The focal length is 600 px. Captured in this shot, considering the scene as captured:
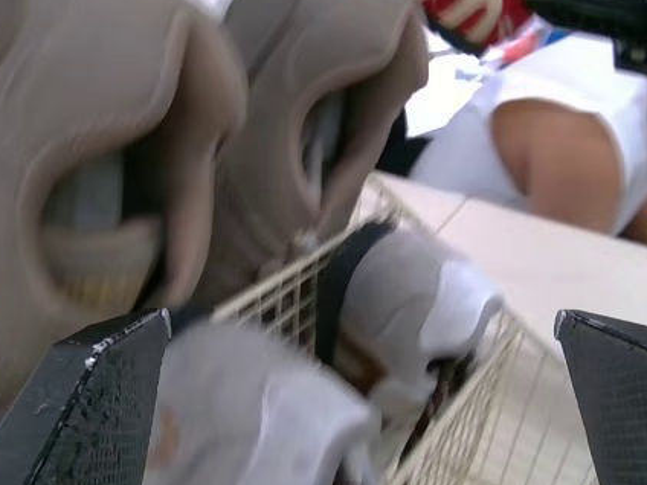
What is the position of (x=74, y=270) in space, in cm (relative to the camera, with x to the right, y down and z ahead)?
(-6.4, 0.7, 15.3)

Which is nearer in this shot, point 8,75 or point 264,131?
point 8,75

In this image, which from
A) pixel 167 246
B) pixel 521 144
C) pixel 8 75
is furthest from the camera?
pixel 521 144

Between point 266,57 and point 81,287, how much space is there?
104 millimetres

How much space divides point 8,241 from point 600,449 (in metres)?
0.123

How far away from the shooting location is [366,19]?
207 millimetres

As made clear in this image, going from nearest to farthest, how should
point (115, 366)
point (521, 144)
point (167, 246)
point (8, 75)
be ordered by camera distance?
point (115, 366), point (8, 75), point (167, 246), point (521, 144)

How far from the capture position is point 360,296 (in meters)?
0.243

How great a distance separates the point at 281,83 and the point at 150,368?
0.458 feet

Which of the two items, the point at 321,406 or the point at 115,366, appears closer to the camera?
the point at 115,366

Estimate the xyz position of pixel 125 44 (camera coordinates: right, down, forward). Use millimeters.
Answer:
(-41, -41, 128)

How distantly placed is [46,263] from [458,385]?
179 mm

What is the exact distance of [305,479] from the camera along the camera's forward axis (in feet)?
0.460

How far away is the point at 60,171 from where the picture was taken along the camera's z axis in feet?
0.430

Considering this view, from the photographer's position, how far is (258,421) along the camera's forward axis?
0.473 feet

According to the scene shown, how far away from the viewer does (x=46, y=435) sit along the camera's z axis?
6.0cm

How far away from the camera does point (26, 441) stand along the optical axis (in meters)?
0.060

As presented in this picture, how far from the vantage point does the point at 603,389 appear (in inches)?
3.49

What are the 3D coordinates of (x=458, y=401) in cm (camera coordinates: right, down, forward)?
(5.5, 6.5, 24.2)

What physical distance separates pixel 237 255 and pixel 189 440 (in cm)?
9.8

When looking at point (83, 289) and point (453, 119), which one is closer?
point (83, 289)

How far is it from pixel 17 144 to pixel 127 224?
0.048m

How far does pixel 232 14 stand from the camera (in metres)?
0.226
